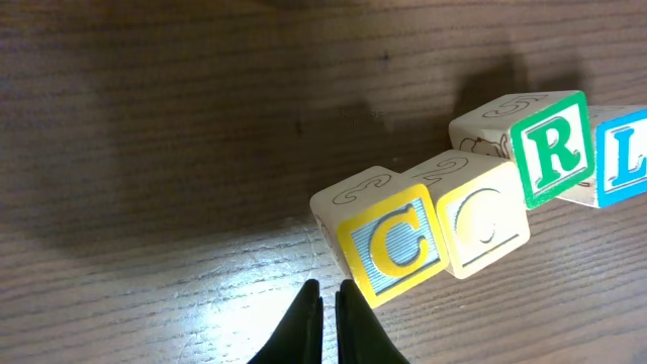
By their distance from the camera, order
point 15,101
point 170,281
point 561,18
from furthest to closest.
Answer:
1. point 561,18
2. point 170,281
3. point 15,101

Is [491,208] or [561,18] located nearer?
[491,208]

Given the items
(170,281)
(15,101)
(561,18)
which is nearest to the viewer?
(15,101)

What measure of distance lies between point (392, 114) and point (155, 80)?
0.078 meters

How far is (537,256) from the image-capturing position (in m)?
0.152

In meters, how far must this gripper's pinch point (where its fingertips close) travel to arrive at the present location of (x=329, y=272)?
0.029

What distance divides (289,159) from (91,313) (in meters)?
0.080

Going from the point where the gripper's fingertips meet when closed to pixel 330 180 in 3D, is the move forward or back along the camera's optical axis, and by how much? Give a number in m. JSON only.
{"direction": "forward", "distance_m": 0.021}

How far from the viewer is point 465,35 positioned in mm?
120

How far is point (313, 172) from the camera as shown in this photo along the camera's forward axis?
11.4 cm

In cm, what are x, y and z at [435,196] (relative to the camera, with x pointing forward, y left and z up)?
(9.3, -3.1, -0.4)

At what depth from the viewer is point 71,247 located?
0.323 ft

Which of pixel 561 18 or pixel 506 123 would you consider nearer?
pixel 506 123

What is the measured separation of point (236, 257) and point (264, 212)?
18 millimetres

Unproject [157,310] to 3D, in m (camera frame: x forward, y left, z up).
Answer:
(0.109, 0.057, -0.043)

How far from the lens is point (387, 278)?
0.091 meters

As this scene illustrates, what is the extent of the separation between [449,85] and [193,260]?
11.0 cm

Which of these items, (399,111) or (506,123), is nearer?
(506,123)

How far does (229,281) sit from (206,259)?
12mm

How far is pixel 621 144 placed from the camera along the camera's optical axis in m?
0.110

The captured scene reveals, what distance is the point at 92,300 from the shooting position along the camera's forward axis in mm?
103

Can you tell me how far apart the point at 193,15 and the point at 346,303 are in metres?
0.090

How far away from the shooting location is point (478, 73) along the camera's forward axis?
124 mm

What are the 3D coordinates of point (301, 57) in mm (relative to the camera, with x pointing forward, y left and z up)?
(106, 8, 40)

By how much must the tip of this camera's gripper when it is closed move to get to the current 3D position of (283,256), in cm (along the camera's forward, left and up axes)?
(2.2, 1.4, 0.7)

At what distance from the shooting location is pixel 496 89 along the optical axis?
128 mm

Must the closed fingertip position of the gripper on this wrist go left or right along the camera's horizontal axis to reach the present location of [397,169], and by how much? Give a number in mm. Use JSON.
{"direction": "right", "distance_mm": 28}
